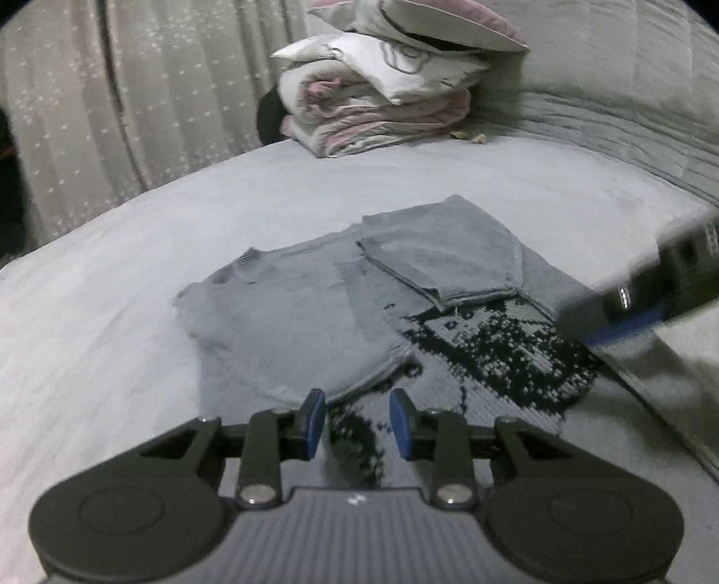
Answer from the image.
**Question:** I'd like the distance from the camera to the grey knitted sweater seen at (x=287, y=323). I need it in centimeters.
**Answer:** 27.0 centimeters

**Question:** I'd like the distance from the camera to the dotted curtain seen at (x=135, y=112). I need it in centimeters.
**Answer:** 145.3 centimeters

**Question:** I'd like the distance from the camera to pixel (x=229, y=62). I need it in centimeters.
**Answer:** 156.3 centimeters

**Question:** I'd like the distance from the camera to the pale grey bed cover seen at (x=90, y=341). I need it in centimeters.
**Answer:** 30.7 centimeters

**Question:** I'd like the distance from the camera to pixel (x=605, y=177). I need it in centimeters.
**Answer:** 44.1 centimeters

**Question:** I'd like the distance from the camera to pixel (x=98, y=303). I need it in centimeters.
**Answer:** 38.1 centimeters

